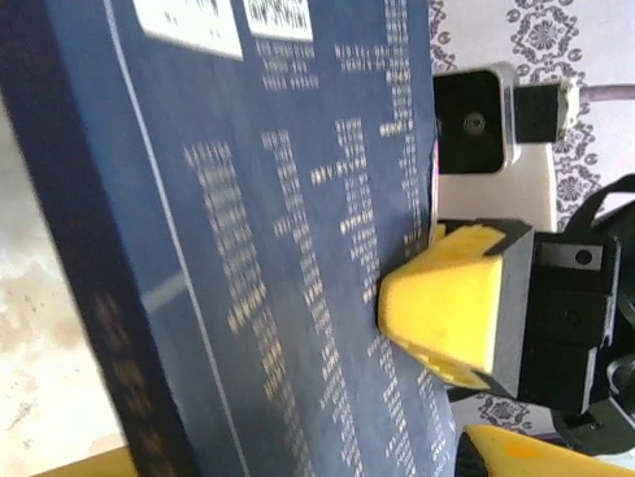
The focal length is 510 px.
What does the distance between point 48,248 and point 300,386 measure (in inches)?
11.00

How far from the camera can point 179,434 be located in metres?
0.053

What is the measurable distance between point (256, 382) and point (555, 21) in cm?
61.6

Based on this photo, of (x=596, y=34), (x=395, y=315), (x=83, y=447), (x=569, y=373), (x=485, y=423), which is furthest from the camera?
(x=485, y=423)

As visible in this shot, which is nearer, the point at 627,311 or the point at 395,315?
the point at 395,315

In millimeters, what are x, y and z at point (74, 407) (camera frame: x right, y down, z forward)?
(-142, 99, 299)

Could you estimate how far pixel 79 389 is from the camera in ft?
1.004

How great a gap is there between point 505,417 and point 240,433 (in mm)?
650

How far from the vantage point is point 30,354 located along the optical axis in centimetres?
28.2

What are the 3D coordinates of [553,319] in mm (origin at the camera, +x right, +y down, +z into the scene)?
(86, 29, 181)

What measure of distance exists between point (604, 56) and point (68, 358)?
591 mm

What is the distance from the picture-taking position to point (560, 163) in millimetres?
597

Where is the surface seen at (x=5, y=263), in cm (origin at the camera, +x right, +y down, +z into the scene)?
(-16.8, 1.4, 28.1)

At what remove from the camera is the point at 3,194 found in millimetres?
290

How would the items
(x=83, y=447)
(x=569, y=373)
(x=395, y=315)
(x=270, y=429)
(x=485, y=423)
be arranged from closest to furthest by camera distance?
(x=270, y=429) < (x=395, y=315) < (x=569, y=373) < (x=83, y=447) < (x=485, y=423)

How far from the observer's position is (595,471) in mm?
69

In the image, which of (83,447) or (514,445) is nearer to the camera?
(514,445)

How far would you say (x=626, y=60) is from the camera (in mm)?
547

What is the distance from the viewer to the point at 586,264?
18.2 centimetres

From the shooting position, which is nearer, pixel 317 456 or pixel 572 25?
pixel 317 456

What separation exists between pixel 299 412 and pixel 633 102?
2.041 feet

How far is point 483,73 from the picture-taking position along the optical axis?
0.191m

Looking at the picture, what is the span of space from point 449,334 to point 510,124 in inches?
4.16
